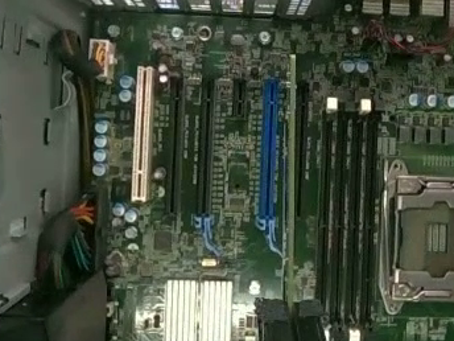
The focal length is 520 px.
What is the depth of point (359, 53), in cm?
35.3
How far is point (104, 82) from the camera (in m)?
0.343
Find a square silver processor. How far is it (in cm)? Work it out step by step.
Position in the image: (437, 225)
Endpoints: (438, 177), (438, 300)
Span in pixels = 300 − 177 = 123 px
Actual span ≈ 8.2 cm
Distance from the camera = focal length × actual span ÷ span in pixels = 520 × 8.2 ÷ 123 = 34.7 cm
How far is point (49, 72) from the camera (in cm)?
28.5
